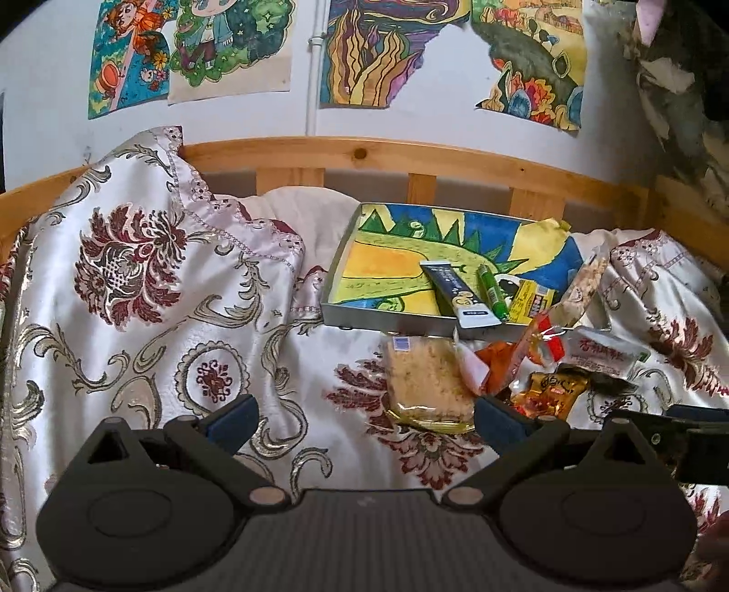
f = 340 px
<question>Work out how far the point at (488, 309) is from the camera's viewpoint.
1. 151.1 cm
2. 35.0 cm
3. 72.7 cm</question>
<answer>2</answer>
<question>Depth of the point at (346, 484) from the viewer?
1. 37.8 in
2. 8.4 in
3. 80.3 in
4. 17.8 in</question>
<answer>2</answer>
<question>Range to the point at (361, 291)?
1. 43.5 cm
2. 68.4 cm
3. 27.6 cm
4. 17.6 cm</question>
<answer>1</answer>
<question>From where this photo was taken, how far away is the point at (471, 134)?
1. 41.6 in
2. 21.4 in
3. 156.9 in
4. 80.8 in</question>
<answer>2</answer>
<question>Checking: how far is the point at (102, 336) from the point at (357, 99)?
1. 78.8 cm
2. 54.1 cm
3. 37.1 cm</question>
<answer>2</answer>
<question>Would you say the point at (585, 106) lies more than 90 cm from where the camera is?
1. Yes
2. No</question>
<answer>2</answer>
